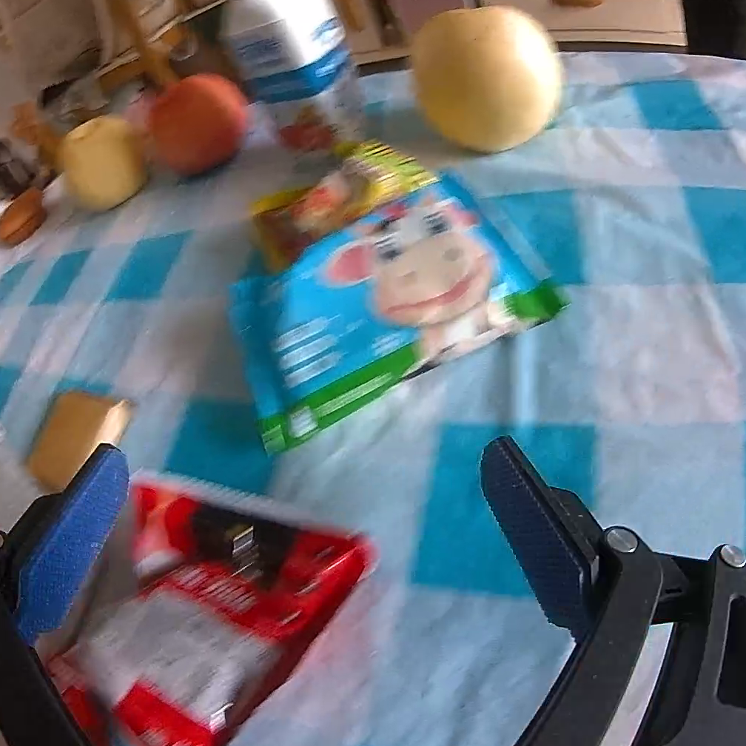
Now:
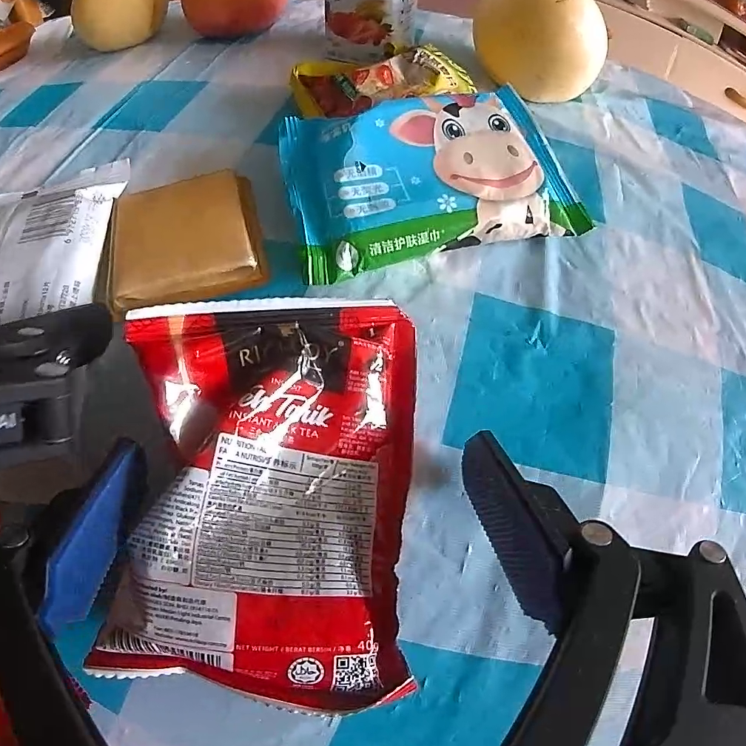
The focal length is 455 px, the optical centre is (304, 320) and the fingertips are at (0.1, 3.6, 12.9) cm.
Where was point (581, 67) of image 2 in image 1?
[532, 100]
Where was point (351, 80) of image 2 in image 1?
[291, 216]
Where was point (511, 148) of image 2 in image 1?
[451, 252]
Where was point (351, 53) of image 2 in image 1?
[311, 162]
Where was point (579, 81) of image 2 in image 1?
[535, 114]
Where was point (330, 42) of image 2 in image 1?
[292, 155]
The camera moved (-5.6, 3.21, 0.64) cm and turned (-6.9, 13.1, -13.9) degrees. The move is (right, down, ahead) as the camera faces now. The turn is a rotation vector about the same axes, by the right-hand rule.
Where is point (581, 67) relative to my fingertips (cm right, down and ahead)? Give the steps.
Same point in image 1: (532, 100)
Lens distortion: too large to triangulate
Estimated depth ≈ 17.9 cm
Right of the camera ≈ 14.6 cm
Down from the camera ≈ -13.4 cm
Offset = (right, down, depth) − fingertips = (14.6, -13.4, 17.9) − (0.1, 3.6, 12.9) = (14.5, -17.0, 5.0) cm
Between the fingers? no
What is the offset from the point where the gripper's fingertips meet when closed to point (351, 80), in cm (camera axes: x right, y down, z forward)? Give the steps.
Same point in image 1: (291, 216)
Lens distortion: significant, but it mostly cancels in the depth
With the camera's turn undone = (291, 216) rotated by (6.9, -13.1, 13.9) degrees = (217, 140)
Shift in x = 217 − 351 = -134 px
Pixels from centre = 217 − 304 = -87 px
Depth = (focal length × move right − pixels from centre × move ahead) ÷ shift = (455 × (-5.6) − (-87) × 0.64) ÷ (-134) = (-2548 − (-55.68)) ÷ (-134) = -2492.32 ÷ (-134) = 18.6 cm
Right of the camera ≈ 2.1 cm
Down from the camera ≈ -11.0 cm
Offset = (right, down, depth) − fingertips = (2.1, -11.0, 18.6) − (0.1, 3.6, 12.9) = (2.0, -14.6, 5.7) cm
Between the fingers? no
